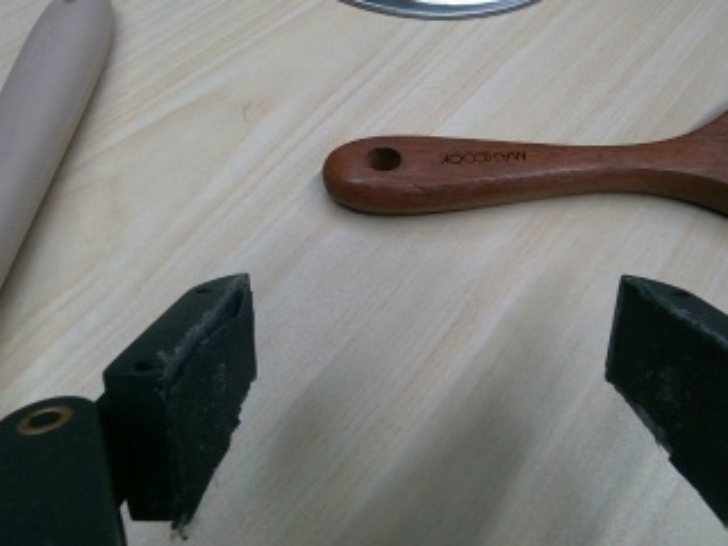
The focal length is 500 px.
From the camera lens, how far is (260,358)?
130 mm

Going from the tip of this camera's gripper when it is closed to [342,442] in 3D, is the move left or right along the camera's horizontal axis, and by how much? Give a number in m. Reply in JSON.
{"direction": "left", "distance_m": 0.021}

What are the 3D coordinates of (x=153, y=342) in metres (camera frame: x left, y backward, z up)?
(0.030, -0.072, -0.010)

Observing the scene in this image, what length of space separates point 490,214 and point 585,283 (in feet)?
0.113

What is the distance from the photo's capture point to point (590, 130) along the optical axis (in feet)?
0.542

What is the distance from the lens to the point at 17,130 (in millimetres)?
142

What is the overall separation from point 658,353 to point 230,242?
0.369 feet

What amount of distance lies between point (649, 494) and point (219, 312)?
0.108 meters

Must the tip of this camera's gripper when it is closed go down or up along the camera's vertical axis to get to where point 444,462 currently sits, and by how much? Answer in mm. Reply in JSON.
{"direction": "down", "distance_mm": 38}

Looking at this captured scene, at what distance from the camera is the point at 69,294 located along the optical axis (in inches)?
5.47

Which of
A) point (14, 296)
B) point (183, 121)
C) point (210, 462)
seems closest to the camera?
point (210, 462)

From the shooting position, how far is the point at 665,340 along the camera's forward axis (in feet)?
0.249

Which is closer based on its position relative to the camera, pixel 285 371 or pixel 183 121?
pixel 285 371

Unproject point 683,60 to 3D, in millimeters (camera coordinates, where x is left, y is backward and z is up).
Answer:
(-122, -181, 81)

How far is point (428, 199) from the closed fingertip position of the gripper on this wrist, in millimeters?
41

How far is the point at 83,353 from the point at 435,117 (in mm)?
128

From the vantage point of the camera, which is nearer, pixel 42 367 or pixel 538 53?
pixel 42 367

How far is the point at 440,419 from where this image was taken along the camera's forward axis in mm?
123

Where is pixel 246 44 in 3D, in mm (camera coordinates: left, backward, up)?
(43, -184, 85)

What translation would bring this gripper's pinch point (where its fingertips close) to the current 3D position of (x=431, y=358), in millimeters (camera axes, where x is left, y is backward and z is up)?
(-2, -17, -15)

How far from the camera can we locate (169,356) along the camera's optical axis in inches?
2.71

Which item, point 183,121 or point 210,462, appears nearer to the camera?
point 210,462

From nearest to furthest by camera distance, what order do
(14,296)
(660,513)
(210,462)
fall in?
(210,462) → (660,513) → (14,296)

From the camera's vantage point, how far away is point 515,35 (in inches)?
7.37

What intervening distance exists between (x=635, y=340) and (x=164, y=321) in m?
0.078

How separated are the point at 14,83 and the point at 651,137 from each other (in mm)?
203

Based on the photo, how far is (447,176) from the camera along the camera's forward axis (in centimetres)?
14.0
